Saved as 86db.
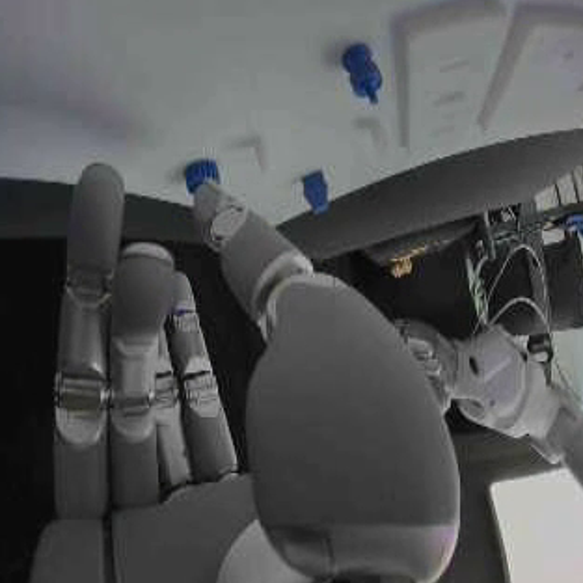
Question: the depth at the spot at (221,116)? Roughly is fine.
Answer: 11 cm

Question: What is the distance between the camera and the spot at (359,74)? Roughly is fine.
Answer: 9 cm

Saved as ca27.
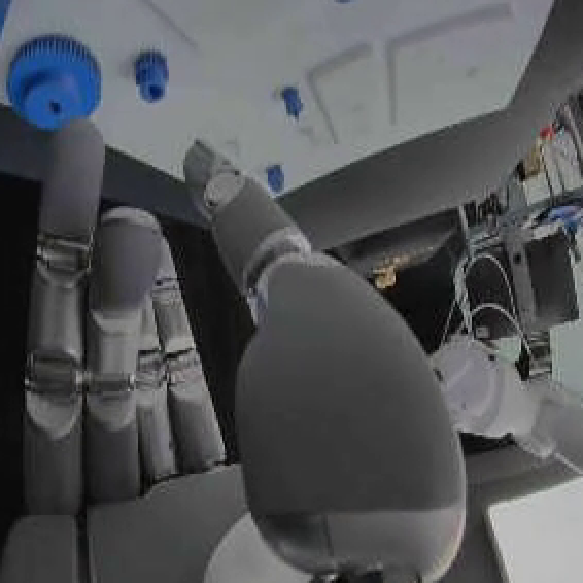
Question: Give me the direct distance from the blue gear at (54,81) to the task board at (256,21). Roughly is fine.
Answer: 12 cm

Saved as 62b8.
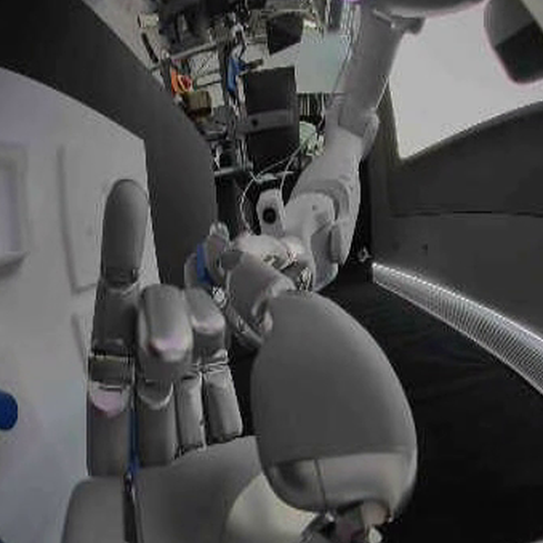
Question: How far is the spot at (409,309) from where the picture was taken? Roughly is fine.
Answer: 226 cm

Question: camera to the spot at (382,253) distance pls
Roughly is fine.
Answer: 304 cm

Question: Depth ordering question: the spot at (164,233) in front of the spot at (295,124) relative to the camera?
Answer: yes

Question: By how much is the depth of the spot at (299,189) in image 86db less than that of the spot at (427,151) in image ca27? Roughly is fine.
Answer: 16 cm

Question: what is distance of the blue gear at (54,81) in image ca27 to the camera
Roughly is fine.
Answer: 10 cm

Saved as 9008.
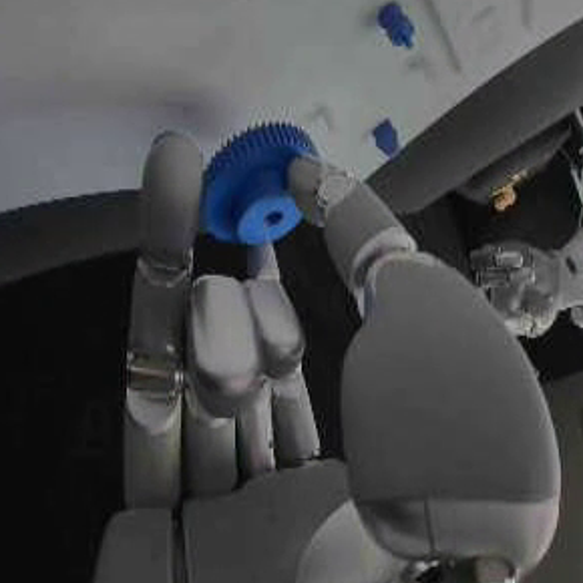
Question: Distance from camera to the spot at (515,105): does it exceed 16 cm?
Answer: yes

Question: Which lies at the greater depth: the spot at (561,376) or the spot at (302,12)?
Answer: the spot at (561,376)

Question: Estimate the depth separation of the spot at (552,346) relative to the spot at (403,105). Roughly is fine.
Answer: 186 cm

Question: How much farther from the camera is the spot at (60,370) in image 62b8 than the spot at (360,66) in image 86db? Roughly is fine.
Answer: 2 cm

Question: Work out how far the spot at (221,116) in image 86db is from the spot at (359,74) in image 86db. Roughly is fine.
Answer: 6 cm

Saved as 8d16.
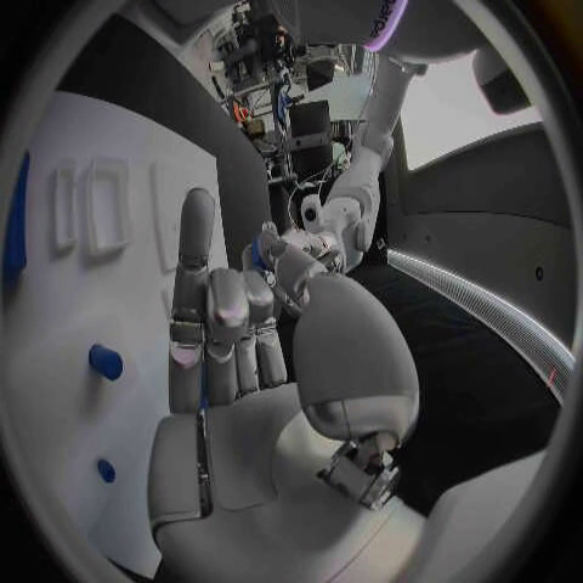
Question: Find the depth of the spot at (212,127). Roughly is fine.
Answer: 26 cm

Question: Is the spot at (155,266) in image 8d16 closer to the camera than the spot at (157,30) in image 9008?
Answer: no

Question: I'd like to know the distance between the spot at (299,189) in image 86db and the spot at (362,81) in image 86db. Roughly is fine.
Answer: 13 cm

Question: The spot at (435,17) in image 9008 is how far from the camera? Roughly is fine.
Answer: 11 cm

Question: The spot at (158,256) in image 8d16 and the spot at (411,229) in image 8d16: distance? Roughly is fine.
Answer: 295 cm

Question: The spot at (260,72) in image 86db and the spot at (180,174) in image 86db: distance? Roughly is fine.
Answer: 7 cm

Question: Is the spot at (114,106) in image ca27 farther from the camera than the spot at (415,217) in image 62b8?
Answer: no

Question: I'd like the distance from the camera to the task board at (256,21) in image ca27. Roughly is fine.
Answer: 13 cm

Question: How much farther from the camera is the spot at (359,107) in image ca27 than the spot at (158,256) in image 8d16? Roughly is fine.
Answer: 8 cm

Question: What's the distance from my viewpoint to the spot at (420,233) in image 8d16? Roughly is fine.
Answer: 187 cm

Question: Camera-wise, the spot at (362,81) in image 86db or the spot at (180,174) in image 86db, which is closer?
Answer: the spot at (362,81) in image 86db

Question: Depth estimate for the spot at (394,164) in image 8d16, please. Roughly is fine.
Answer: 213 cm

